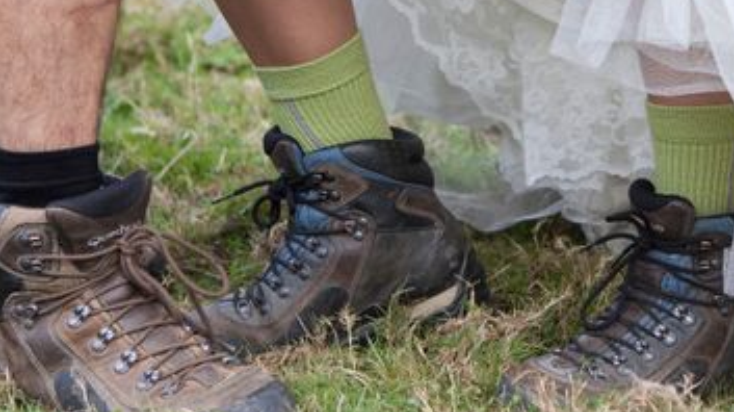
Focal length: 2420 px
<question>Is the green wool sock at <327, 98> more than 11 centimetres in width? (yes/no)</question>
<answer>No.</answer>
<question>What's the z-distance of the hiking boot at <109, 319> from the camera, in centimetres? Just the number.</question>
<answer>180.6</answer>
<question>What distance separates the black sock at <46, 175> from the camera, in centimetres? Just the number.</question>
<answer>180.0</answer>
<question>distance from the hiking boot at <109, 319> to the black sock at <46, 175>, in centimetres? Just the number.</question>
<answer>11.7</answer>
